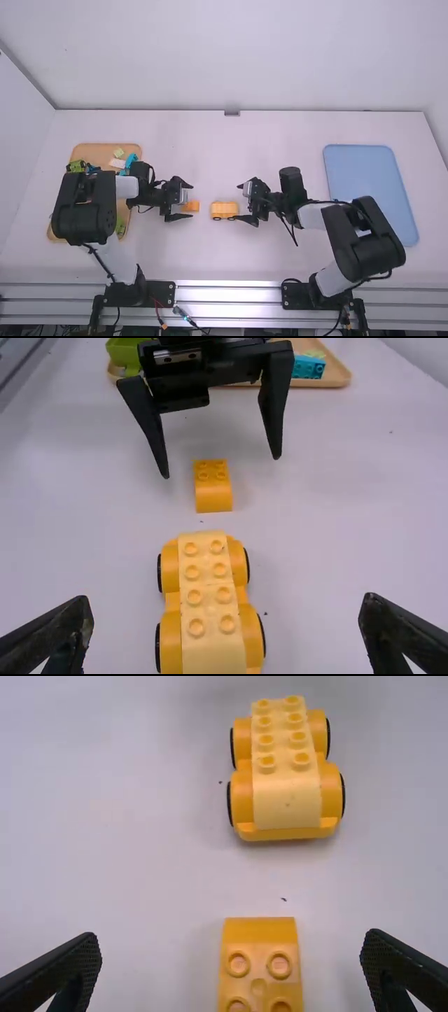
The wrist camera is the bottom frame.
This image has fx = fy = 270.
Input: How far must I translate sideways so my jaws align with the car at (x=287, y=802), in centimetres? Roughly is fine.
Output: right 3
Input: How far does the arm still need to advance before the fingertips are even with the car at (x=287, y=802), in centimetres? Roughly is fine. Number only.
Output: 6
